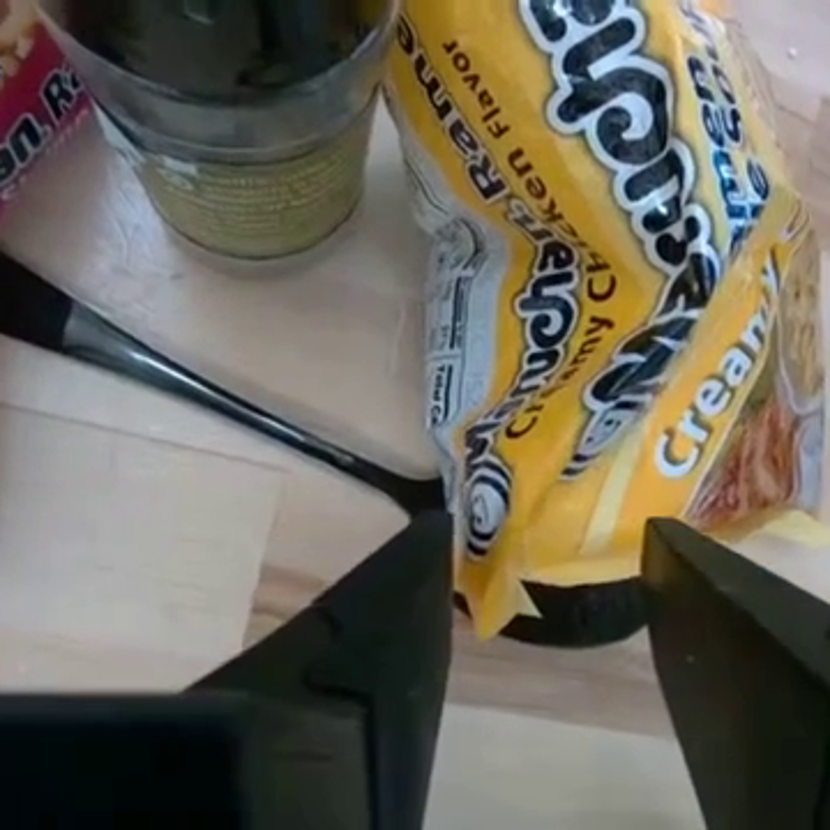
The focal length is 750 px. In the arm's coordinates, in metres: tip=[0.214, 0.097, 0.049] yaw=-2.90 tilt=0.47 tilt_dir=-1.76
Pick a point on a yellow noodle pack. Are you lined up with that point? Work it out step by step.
Yellow noodle pack: at (632, 300)
Spot straight below the gripper: (552, 545)
Error right in the image ≈ 0.010 m
Error up in the image ≈ 0.035 m
Image right, in the arm's axes = (cos(yaw), sin(yaw)) = (cos(-2.90), sin(-2.90)) = (-0.971, -0.239)
Image up, in the arm's axes = (-sin(yaw), cos(yaw)) = (0.239, -0.971)
Move = error right × image right + error up × image up = 0.010 × (-0.971, -0.239) + 0.035 × (0.239, -0.971) = (-0.001, -0.036) m
Target = tip + move = (0.214, 0.097) + (-0.001, -0.036) = (0.213, 0.061) m
Distance to move = √((-0.001)² + (-0.036)²) = 0.036 m
Lined up (within 0.02 m)? 0.036 ≥ 0.02, so no
